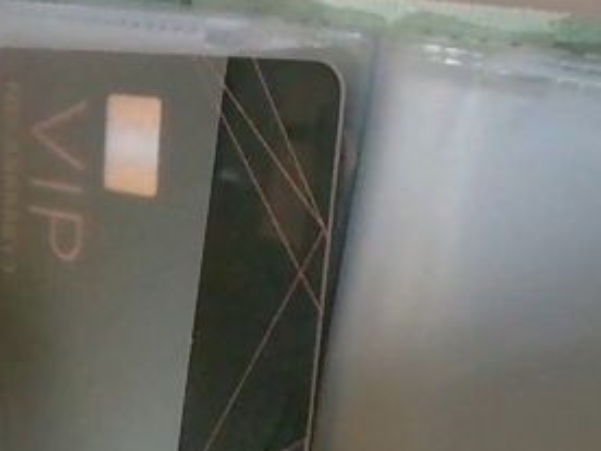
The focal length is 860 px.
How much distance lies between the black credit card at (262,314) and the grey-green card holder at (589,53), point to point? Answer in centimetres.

4.3 cm

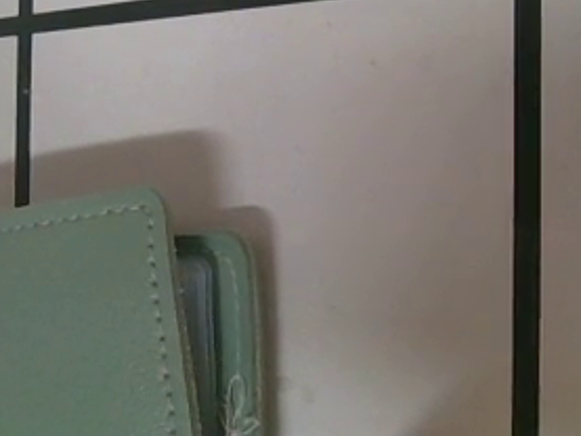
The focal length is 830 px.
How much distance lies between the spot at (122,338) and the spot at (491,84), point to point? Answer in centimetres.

7.0 cm

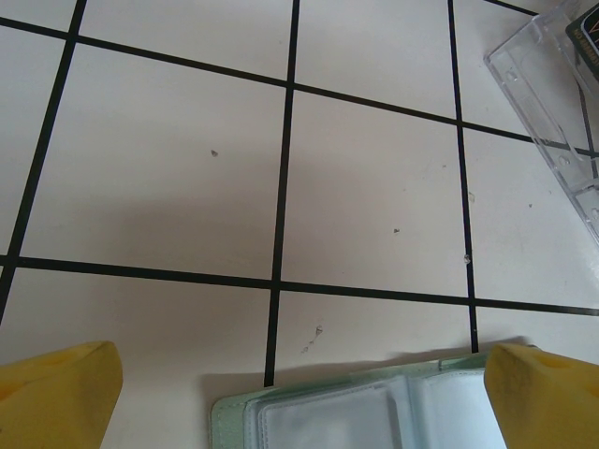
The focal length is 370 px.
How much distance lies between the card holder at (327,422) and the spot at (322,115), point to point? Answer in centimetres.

14.1 cm

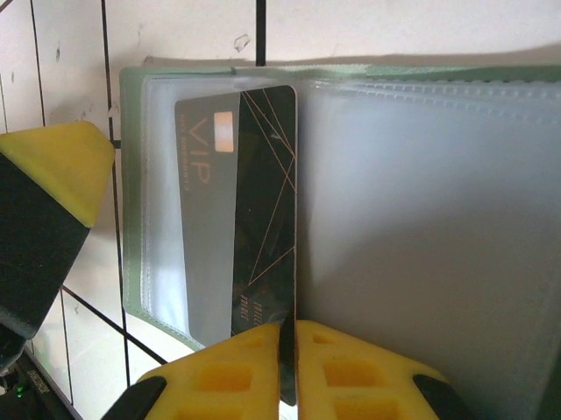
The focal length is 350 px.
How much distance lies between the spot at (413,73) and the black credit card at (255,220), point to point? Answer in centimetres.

5.5 cm

